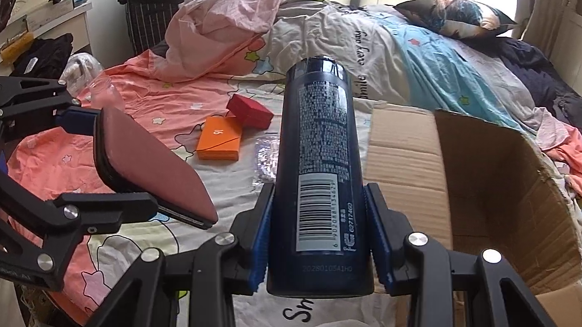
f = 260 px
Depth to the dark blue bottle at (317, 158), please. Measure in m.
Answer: 0.107 metres
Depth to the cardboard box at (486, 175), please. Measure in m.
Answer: 0.352 metres
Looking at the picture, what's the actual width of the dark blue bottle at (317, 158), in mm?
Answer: 37 millimetres
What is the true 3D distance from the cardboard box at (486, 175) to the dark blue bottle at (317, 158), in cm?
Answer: 37.4 centimetres
